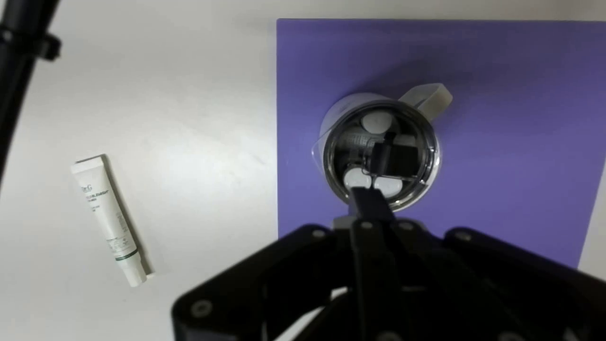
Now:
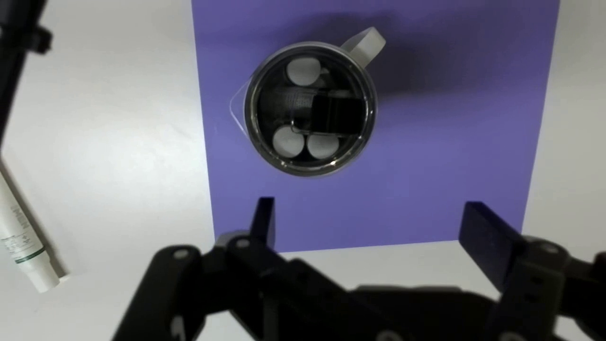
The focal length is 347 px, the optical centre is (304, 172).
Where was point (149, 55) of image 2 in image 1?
[237, 92]
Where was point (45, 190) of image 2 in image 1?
[143, 201]
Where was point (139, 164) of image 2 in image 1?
[220, 184]
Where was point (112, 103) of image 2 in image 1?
[203, 132]
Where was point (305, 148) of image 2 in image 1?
[372, 187]
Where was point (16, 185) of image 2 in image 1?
[120, 195]
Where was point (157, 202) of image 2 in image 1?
[232, 217]
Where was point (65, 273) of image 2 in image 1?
[151, 271]
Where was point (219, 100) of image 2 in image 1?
[293, 133]
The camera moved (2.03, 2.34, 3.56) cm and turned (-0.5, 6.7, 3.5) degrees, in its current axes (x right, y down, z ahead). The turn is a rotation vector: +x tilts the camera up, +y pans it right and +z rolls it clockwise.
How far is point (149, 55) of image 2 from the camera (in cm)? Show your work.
Same point in image 1: (237, 92)
Lens distortion: small
With the camera's turn undone = (237, 92) rotated by (0.5, -6.7, -3.5) degrees = (188, 92)
Shift in x = 188 - 149 = 39 px
Pixels from centre = 188 - 304 = -116 px
Depth = (focal length · move right - pixels from centre · move ahead) / shift = (347 · 2.03 - (-116) · 3.56) / 39 = (704.41 - (-412.96)) / 39 = 1117.37 / 39 = 28.7 cm
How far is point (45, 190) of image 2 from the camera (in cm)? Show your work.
Same point in image 1: (143, 201)
Lens distortion: small
With the camera's turn undone = (143, 201) rotated by (0.5, -6.7, -3.5) degrees = (93, 211)
Shift in x = 93 - 45 = 48 px
Pixels from centre = 93 - 304 = -211 px
Depth = (focal length · move right - pixels from centre · move ahead) / shift = (347 · 2.03 - (-211) · 3.56) / 48 = (704.41 - (-751.16)) / 48 = 1455.57 / 48 = 30.3 cm
